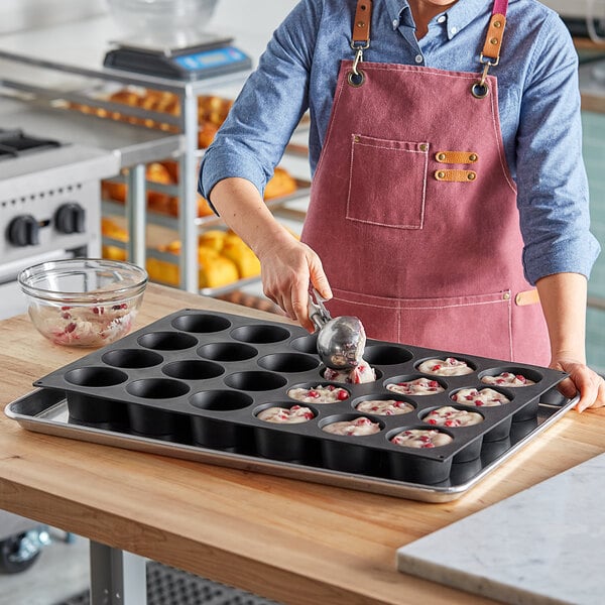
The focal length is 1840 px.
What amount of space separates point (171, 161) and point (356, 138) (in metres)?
2.14

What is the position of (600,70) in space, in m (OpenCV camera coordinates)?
(0.99, -0.77, 6.09)

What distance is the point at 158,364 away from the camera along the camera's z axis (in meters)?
2.63

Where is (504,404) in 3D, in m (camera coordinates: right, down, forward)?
(0.26, 0.13, 2.38)

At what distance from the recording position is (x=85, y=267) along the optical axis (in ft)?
10.5

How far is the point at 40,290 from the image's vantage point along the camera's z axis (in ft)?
9.57

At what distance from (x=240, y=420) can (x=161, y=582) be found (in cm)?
234

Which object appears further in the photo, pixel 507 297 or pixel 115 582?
pixel 507 297

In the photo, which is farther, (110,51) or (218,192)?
(110,51)

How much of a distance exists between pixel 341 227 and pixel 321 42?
336 mm

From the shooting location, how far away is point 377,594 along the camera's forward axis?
74.7 inches

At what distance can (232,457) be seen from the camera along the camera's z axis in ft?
7.51

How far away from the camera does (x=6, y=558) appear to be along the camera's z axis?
4.67 metres

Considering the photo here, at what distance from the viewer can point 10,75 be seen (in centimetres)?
578

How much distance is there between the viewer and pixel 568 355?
277cm

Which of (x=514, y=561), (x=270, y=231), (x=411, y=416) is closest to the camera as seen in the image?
(x=514, y=561)

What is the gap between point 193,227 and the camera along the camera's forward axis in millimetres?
5222

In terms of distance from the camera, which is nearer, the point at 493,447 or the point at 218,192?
the point at 493,447

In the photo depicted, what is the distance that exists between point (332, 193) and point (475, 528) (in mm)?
1368

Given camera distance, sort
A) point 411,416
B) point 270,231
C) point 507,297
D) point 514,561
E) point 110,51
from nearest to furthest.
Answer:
point 514,561 < point 411,416 < point 270,231 < point 507,297 < point 110,51

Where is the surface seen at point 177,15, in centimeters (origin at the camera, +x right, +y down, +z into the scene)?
(-39, -90, 573)

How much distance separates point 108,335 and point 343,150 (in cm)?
62

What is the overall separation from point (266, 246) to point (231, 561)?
82 centimetres
